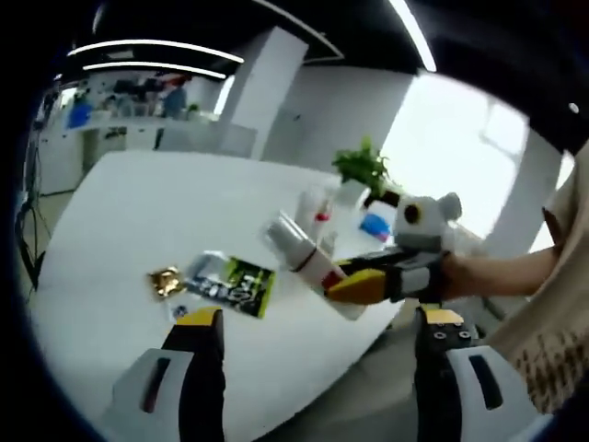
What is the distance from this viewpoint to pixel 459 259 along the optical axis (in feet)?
0.653

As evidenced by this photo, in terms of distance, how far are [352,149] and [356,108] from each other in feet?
2.157

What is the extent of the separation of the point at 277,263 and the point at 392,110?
2629 mm

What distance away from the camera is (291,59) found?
207.5cm

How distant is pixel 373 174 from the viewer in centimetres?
105.3

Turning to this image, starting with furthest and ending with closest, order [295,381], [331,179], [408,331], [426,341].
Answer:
[331,179] > [408,331] > [295,381] > [426,341]

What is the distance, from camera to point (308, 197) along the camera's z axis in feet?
1.103

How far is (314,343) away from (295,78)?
402.9 centimetres

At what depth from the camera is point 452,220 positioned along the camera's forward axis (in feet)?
0.626

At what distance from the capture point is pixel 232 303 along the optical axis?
279 mm

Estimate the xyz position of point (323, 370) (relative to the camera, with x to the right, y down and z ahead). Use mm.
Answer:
(15, 212, 231)

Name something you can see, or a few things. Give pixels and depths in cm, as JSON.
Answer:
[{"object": "potted plant", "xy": [363, 170], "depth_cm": 103.7}, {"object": "bottle", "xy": [302, 258], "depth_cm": 14.7}]

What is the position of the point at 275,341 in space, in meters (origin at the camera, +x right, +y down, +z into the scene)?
(-0.057, 0.171, 0.253)

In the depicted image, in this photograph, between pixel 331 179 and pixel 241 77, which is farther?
pixel 241 77

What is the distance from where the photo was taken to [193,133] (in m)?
1.022

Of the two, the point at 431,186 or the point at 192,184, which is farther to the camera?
the point at 431,186

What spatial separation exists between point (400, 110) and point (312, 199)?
2.553 m

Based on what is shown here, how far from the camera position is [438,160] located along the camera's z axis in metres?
1.915
